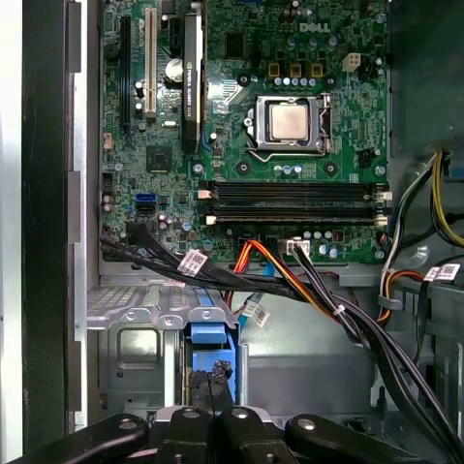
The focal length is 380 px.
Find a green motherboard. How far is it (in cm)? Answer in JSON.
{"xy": [220, 162], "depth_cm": 32.4}
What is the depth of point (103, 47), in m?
0.319
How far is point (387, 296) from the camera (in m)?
0.305
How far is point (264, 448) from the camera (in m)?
0.091
